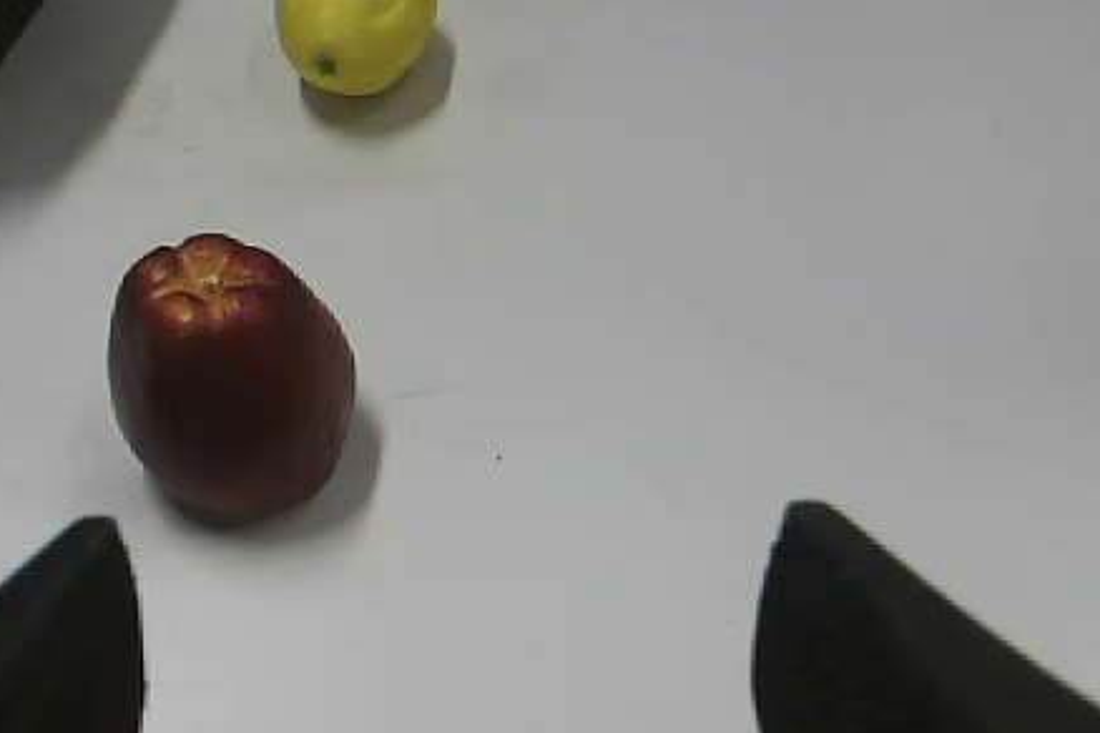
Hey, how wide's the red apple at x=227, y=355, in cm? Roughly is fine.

approx. 8 cm

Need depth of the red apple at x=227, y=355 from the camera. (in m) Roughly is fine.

approx. 0.33 m

